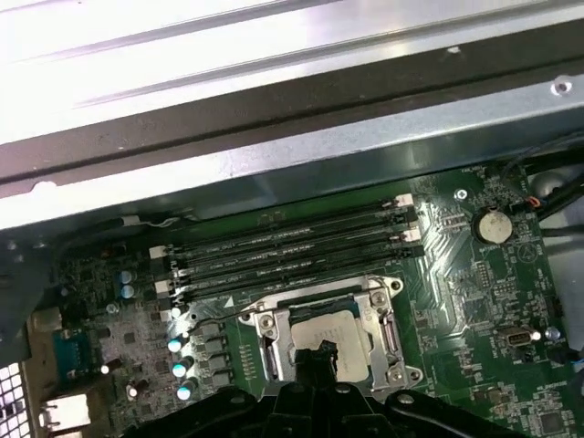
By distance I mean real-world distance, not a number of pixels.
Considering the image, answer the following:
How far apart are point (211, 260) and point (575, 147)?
252mm

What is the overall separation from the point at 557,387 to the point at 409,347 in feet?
0.307

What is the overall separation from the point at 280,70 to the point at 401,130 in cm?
19.9

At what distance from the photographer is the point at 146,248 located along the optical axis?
9.05 inches

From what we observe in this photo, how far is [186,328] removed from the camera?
0.227 metres

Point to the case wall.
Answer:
[273,154]

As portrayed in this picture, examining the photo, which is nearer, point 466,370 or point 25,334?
point 25,334

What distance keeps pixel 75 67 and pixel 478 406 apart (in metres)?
0.351

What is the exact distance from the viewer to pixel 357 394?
11.0 centimetres

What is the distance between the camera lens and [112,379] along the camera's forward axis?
0.225 meters

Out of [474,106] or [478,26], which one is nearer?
[474,106]

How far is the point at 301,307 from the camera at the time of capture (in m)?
0.222

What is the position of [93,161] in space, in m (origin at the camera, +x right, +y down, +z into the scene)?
(-0.043, -0.014, 0.079)

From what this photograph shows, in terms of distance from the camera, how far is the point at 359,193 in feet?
0.741

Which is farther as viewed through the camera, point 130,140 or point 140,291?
point 140,291

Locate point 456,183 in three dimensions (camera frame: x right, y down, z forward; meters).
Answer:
(0.105, -0.025, 0.227)

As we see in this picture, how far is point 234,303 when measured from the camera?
22.6cm

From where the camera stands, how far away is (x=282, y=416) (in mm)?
94
